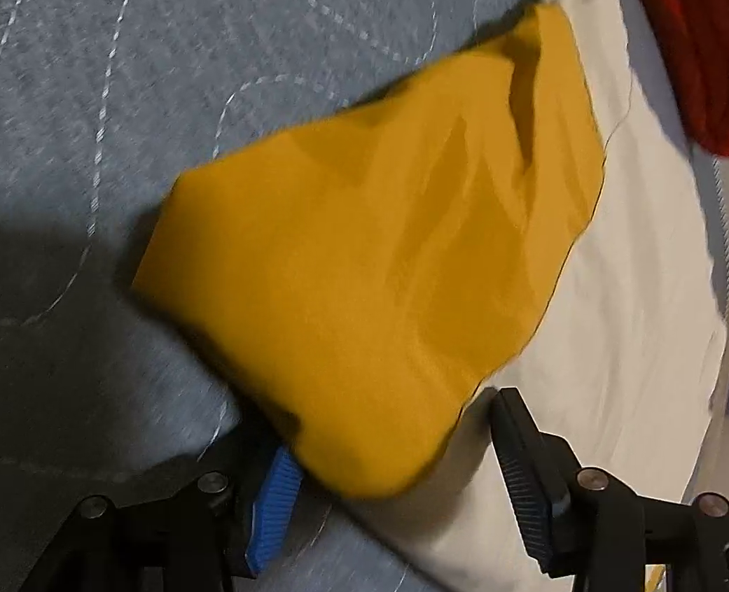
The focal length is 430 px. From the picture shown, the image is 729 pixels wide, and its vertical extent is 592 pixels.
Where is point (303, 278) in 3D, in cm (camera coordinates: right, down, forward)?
(-1.4, -0.4, 9.9)

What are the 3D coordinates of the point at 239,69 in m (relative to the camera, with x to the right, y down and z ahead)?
(-0.041, -0.070, 0.119)

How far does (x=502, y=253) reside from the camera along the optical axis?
128mm

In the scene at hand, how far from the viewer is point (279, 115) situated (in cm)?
12.9

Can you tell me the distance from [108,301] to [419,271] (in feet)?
0.279

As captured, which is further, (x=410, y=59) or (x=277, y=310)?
(x=410, y=59)

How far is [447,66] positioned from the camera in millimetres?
132

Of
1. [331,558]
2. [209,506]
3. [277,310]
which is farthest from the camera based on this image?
[331,558]

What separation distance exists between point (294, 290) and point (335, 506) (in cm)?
8.9

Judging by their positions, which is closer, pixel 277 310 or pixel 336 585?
pixel 277 310

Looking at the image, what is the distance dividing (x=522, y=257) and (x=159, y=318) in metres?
0.109

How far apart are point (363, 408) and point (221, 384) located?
1.74 inches

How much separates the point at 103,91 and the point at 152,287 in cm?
5.8

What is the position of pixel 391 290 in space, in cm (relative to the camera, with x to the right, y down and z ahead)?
(0.7, -0.2, 11.2)

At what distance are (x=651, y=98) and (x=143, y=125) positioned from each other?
0.626 meters

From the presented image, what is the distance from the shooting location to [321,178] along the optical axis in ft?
0.346

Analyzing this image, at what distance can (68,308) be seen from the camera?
0.303 ft

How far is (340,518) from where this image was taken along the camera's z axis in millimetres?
143

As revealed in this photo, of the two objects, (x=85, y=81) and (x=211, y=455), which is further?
(x=211, y=455)

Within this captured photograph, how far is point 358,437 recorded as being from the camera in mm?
105

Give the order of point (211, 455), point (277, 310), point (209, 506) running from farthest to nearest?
point (211, 455) → point (277, 310) → point (209, 506)

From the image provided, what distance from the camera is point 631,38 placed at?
42.0 cm

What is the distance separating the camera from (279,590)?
4.95 inches
